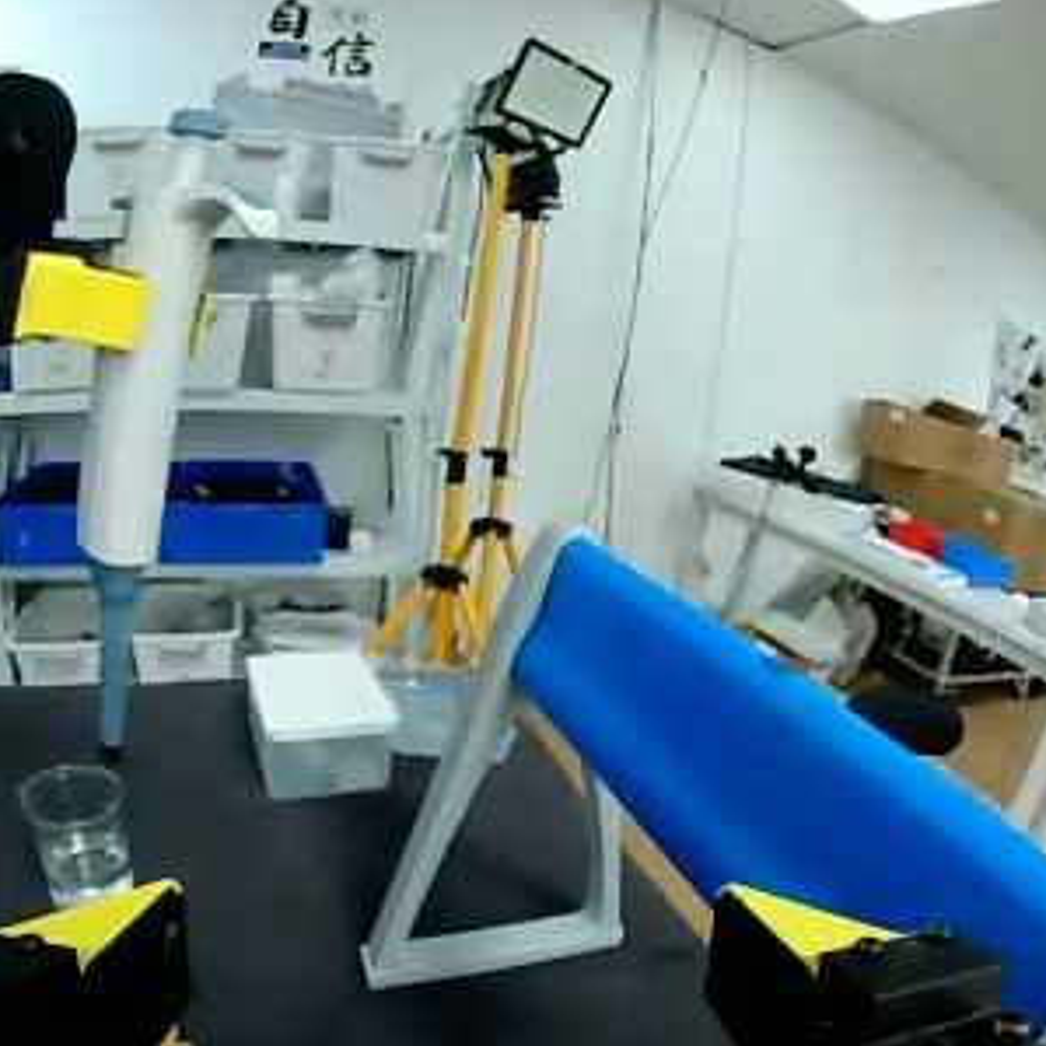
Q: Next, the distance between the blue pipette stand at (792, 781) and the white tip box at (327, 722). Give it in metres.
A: About 0.419 metres.
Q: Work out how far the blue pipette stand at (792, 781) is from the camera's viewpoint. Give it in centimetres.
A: About 18.1 centimetres.
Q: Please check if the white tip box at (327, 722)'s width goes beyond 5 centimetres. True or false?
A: True
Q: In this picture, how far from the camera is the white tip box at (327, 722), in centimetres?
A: I'd say 55.4 centimetres.
